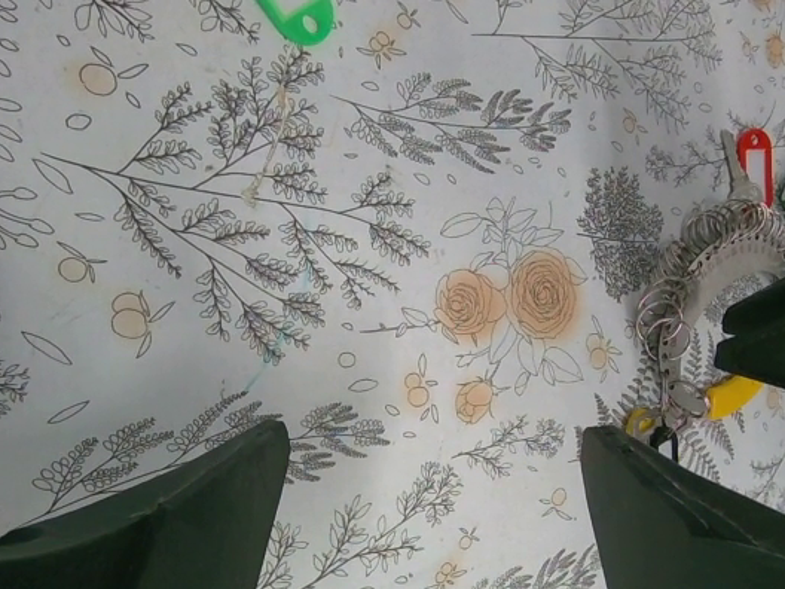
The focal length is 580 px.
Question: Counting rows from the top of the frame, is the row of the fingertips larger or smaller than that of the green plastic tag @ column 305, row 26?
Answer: larger

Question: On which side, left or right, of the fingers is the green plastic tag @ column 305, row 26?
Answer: left

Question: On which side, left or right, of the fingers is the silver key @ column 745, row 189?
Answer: right

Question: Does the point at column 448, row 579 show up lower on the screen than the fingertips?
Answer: yes

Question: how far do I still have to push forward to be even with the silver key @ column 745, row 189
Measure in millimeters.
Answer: 206 mm

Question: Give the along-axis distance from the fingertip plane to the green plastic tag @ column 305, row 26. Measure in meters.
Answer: 0.129 m

